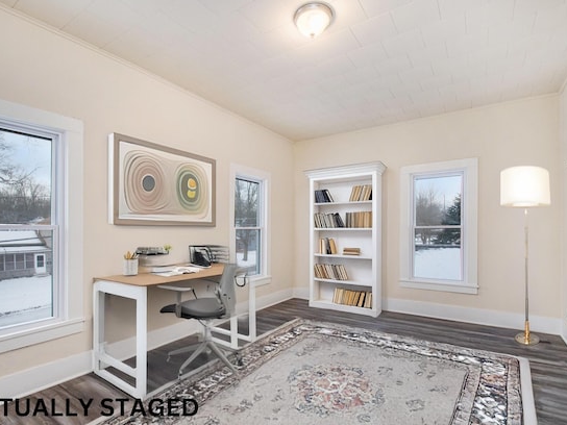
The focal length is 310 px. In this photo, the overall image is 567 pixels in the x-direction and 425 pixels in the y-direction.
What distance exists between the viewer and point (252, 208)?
15.4 feet

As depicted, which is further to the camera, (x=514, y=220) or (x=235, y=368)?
(x=514, y=220)

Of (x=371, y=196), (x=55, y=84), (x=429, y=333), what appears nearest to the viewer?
(x=55, y=84)

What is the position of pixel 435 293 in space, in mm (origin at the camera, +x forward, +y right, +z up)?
(4275, 2061, -1101)

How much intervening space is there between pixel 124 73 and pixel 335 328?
348 cm

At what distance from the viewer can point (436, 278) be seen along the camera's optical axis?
4.32 m

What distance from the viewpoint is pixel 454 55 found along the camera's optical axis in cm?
287

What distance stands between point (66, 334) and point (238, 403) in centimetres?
151

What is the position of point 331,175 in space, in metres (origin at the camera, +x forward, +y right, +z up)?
(4.77, 0.73, 0.56)

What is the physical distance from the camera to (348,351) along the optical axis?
2.99 m

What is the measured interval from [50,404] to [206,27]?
9.69 ft

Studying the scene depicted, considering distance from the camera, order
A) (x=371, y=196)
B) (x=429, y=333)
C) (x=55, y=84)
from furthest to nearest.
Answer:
(x=371, y=196) > (x=429, y=333) > (x=55, y=84)

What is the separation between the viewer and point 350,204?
16.1ft

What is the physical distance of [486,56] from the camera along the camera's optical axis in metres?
2.89

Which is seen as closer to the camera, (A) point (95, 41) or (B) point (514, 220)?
(A) point (95, 41)

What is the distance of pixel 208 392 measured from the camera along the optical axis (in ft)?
7.34

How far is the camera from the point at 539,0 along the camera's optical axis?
7.19 feet

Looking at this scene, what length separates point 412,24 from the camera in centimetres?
244

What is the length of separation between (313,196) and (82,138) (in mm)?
3172

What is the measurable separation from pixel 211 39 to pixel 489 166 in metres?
3.60

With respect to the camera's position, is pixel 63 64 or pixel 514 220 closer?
pixel 63 64

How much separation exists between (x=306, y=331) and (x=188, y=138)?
2589 mm

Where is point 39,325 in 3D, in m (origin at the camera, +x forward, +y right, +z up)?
(2.35, -1.86, -0.86)
